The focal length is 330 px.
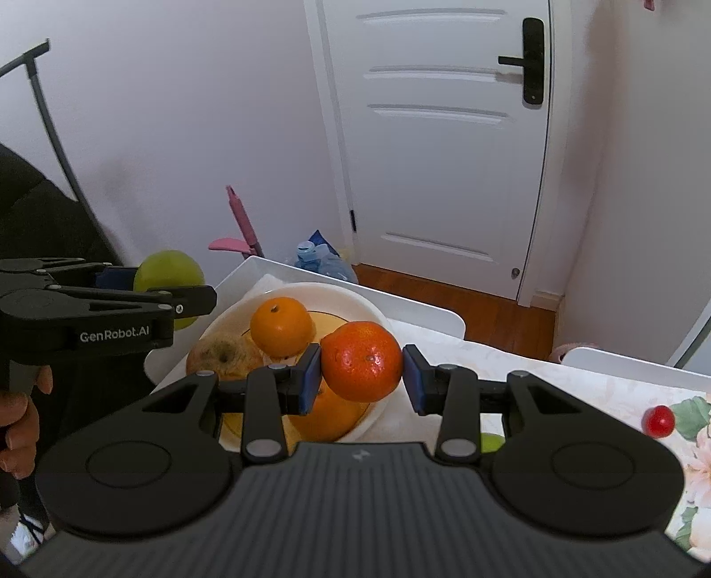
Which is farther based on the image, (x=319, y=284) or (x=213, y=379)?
(x=319, y=284)

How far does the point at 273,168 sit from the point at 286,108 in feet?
0.72

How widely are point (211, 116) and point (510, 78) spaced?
88.5 cm

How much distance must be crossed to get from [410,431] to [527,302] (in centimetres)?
124.8

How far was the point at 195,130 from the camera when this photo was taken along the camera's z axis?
29.01 inches

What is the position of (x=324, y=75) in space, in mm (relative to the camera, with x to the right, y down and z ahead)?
(-130, -740, 1073)

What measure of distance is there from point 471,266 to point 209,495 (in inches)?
54.72

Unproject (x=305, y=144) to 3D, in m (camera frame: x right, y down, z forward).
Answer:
(-0.198, -0.483, 1.157)

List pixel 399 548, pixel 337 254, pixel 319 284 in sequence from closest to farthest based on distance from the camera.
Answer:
pixel 399 548, pixel 319 284, pixel 337 254

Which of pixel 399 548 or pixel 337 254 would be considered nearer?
pixel 399 548

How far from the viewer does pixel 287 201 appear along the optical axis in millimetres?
1156

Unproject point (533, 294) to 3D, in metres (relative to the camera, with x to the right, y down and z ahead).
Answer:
(0.732, 0.084, 1.256)

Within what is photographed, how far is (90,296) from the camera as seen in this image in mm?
114

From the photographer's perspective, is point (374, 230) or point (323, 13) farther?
point (374, 230)

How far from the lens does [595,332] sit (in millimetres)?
648

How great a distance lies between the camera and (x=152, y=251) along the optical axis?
0.72 meters

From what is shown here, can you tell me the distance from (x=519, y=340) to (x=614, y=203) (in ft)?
2.30

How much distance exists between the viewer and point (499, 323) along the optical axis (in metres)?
1.27

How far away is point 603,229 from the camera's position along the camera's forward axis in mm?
739

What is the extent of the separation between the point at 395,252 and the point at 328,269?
567 millimetres

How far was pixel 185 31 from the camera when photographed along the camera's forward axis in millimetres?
584

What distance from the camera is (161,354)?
1.001 feet

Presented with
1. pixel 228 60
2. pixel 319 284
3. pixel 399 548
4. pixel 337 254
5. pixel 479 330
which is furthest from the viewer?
pixel 337 254
